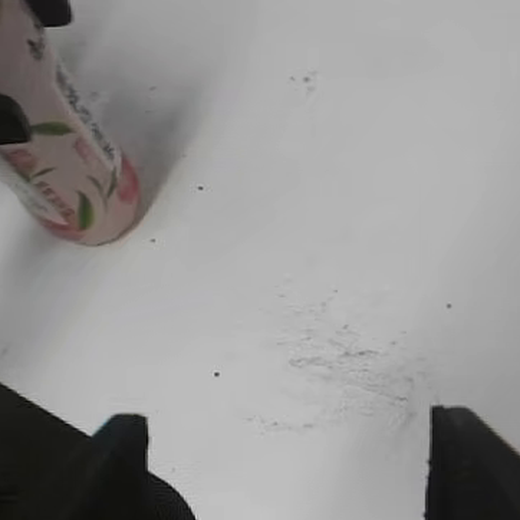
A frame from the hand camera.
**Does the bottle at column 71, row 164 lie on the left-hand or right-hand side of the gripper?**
left

